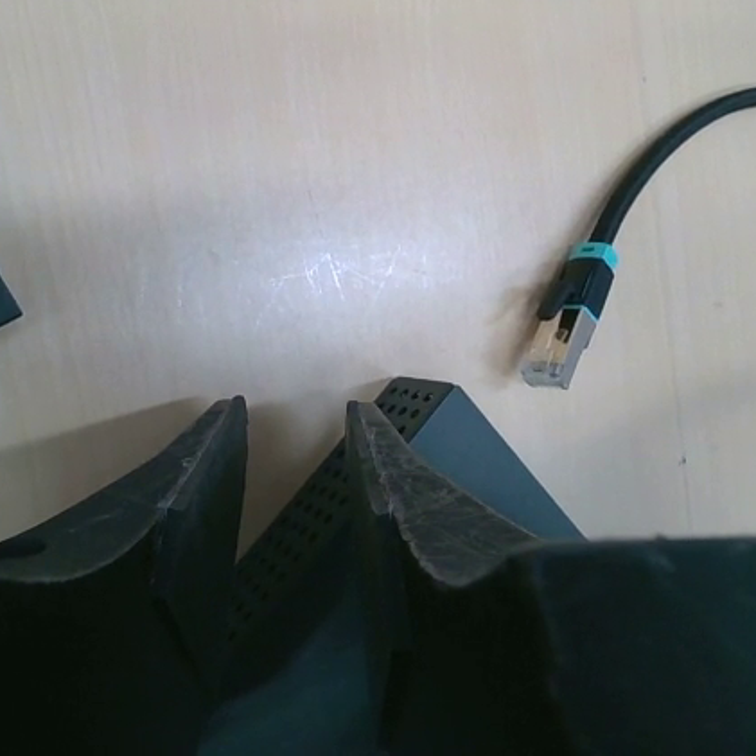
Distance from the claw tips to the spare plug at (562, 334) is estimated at 0.076 metres.
